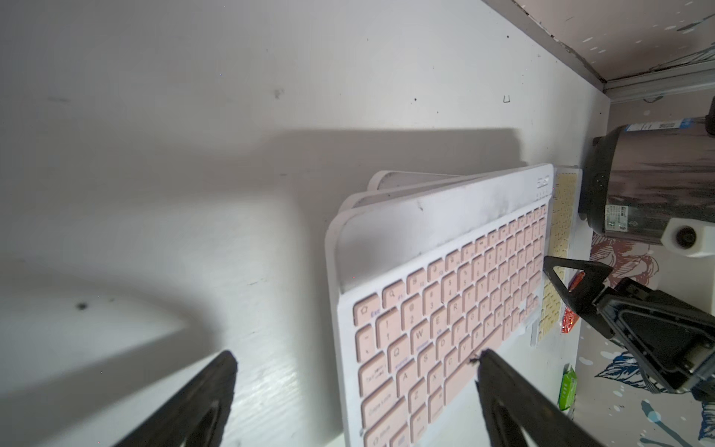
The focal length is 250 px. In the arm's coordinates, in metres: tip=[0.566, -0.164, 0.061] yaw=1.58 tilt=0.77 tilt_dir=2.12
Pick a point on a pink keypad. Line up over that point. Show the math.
Pink keypad: pixel (445, 302)
Spot straight below the gripper: (345, 352)
Gap right in the picture ≈ 0.071 m
Gap up in the picture ≈ -0.001 m
Picture right, in the arm's axes = (cos(yaw), sin(yaw)) = (cos(1.58), sin(1.58)) = (-0.009, 1.000)
Picture up, in the arm's axes = (-sin(yaw), cos(yaw)) = (-1.000, -0.009)
Move = gap right × picture right + gap up × picture up = 0.071 × (-0.009, 1.000) + (-0.001) × (-1.000, -0.009) = (0.000, 0.071) m
Goal = tip + move = (0.566, -0.164) + (0.000, 0.071) = (0.566, -0.093) m
Length of the move = √(0.000² + 0.071²) = 0.071 m
Already lined up (within 0.02 m)? 0.071 ≥ 0.02, so no
